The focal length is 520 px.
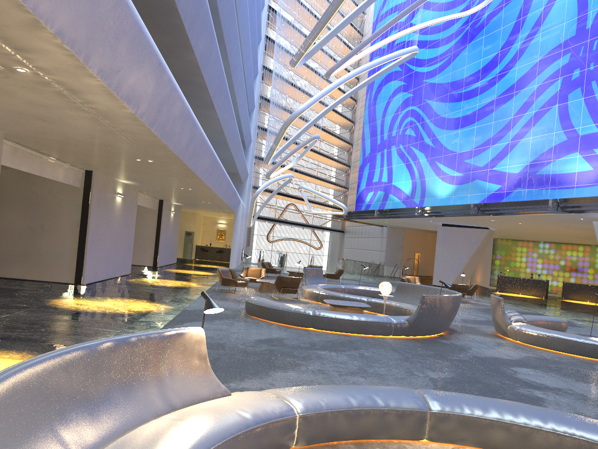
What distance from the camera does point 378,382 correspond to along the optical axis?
723 centimetres

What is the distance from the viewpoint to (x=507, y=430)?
481 centimetres

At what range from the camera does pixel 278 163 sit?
1191 inches

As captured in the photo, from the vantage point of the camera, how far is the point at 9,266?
15.4 metres

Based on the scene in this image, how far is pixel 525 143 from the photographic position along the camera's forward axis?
2547 centimetres

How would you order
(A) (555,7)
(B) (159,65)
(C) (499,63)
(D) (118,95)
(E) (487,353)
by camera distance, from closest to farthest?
(D) (118,95) < (B) (159,65) < (E) (487,353) < (A) (555,7) < (C) (499,63)

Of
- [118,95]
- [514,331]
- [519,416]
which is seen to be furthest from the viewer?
[514,331]

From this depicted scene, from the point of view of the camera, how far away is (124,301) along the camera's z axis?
12.9 m

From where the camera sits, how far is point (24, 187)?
50.5 feet

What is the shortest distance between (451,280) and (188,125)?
85.6 feet

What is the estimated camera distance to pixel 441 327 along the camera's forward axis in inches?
468

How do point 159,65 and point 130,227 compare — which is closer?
point 159,65

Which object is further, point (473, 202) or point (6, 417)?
point (473, 202)

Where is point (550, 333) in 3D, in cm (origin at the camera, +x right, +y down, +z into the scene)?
(553, 201, 1139)

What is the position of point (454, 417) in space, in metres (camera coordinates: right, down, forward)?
(1.48, 1.66, 4.91)

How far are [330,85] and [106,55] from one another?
19745 millimetres

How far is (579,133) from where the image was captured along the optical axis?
22.6 metres

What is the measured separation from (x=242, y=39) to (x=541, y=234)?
21679 millimetres

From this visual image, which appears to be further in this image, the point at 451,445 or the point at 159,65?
the point at 159,65

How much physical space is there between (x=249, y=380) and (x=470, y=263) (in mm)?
29148

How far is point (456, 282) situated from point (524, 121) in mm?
11524

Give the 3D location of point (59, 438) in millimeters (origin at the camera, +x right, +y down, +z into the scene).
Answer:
(-1393, 1141, 3008)

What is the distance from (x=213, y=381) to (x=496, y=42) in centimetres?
2884
